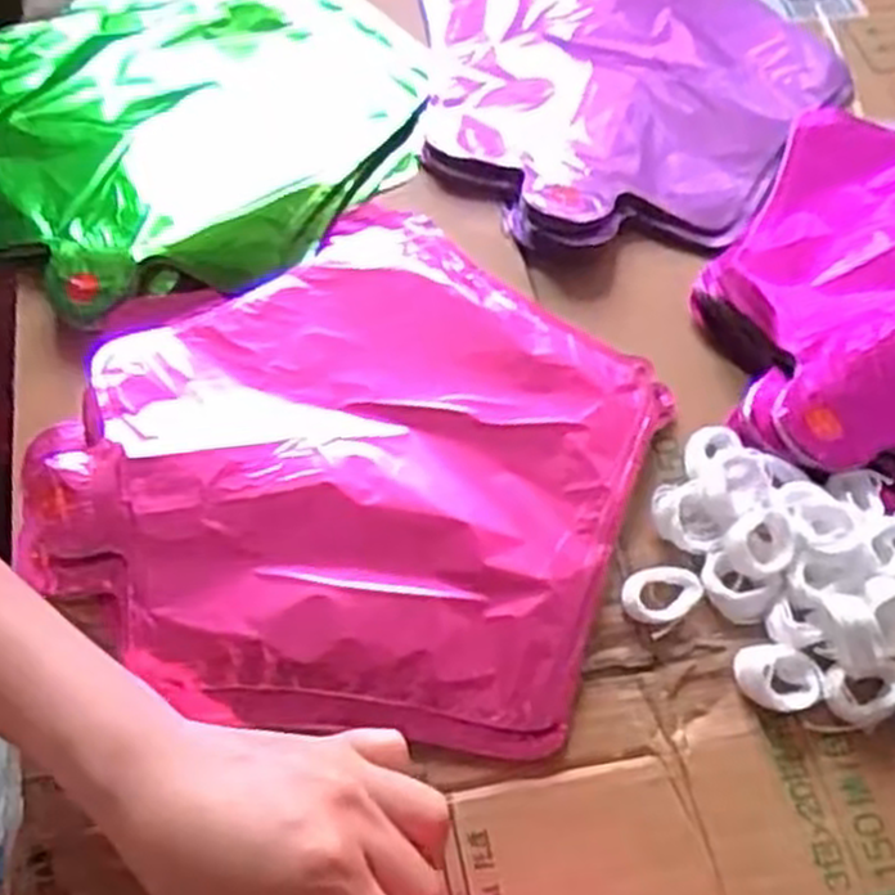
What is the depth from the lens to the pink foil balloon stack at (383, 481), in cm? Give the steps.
Opposite edges: (24, 455), (591, 637)
Physical size parallel to the image plane ≈ 25.4 cm
Size in pixels = √((591 - 24)² + (637 - 455)²) = 595 px
Focal length ≈ 1010 px
Distance = focal length · physical size / size in pixels = 1010 · 25.4 / 595 = 43.1 cm
